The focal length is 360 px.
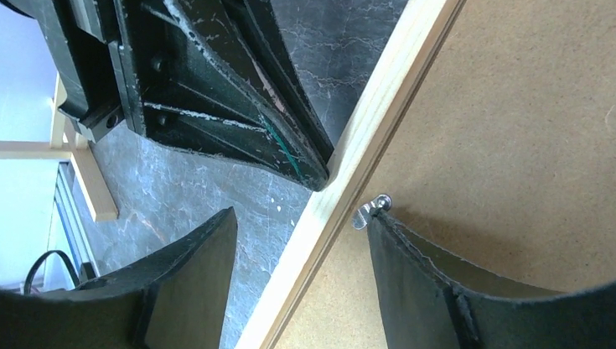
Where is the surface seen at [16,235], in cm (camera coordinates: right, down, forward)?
(-51.6, 10.7, 63.1)

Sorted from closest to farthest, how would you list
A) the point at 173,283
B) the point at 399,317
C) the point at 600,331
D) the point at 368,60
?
the point at 600,331 → the point at 173,283 → the point at 399,317 → the point at 368,60

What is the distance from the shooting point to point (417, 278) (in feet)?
0.278

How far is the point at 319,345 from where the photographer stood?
181mm

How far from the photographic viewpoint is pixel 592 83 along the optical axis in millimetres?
103

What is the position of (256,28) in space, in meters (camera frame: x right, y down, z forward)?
(-0.018, -0.051, 0.127)

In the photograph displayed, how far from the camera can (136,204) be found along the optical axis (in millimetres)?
370

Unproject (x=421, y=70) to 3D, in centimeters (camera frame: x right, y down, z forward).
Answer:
(4.3, -3.9, 13.7)

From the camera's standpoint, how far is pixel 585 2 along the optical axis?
0.104m

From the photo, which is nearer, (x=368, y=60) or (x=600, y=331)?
(x=600, y=331)

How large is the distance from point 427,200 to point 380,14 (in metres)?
0.086

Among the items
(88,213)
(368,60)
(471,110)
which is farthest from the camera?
(88,213)

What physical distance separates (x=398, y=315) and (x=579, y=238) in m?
0.058

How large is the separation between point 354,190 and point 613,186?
8.8 cm

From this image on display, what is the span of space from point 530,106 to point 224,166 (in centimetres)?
19.1

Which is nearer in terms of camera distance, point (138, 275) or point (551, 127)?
point (138, 275)

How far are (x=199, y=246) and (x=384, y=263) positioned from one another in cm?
6.0

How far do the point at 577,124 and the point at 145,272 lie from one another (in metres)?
0.124

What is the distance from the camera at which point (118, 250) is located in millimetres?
411

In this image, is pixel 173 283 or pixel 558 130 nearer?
pixel 173 283

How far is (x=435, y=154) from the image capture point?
136mm

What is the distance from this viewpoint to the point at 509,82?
4.63 inches

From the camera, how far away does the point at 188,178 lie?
0.291 metres
